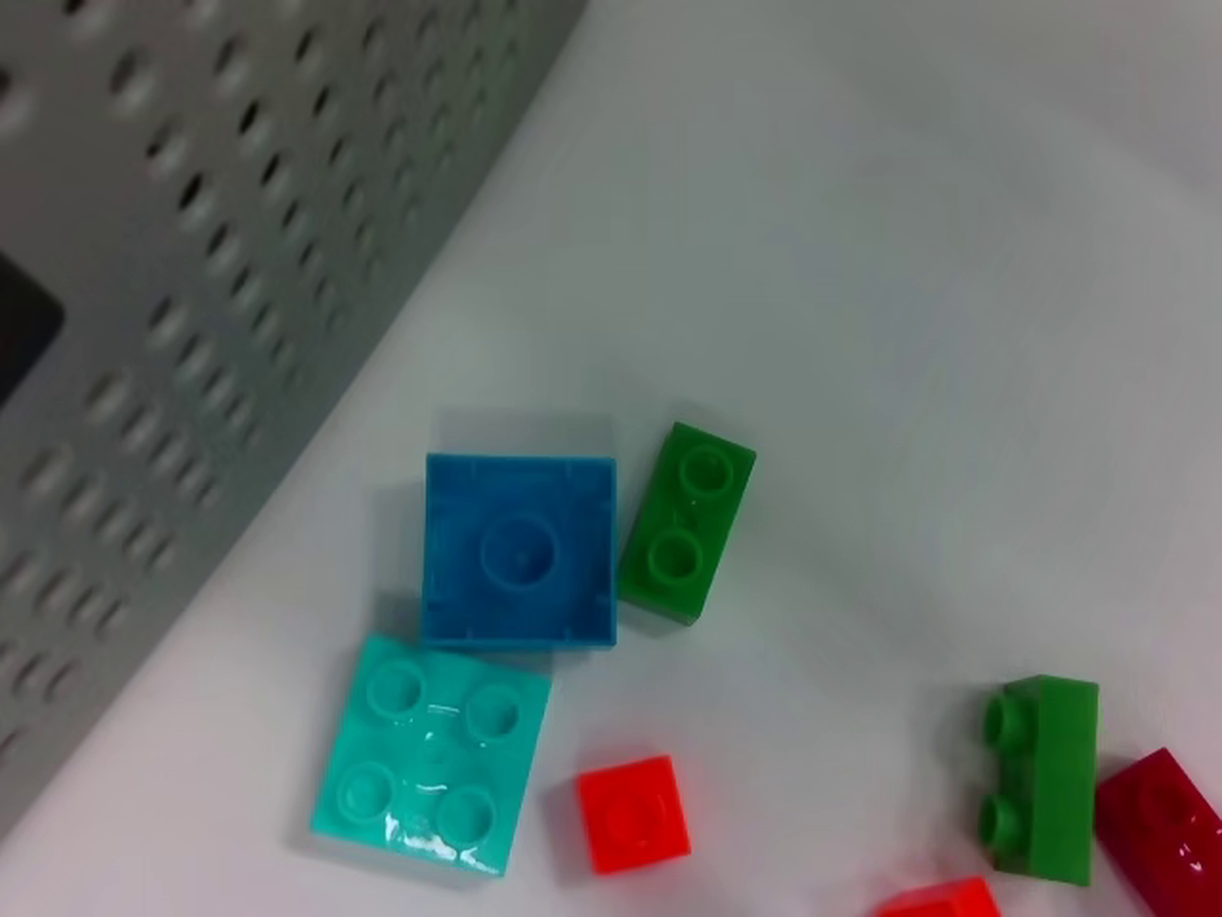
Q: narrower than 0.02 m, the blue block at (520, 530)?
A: No
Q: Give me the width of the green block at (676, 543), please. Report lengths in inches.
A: 0.6 in
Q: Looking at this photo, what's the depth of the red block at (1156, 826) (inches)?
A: 7.3 in
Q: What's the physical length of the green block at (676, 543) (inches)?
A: 1.2 in
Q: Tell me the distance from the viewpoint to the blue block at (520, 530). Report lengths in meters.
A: 0.192 m
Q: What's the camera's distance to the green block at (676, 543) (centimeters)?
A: 19.3 cm
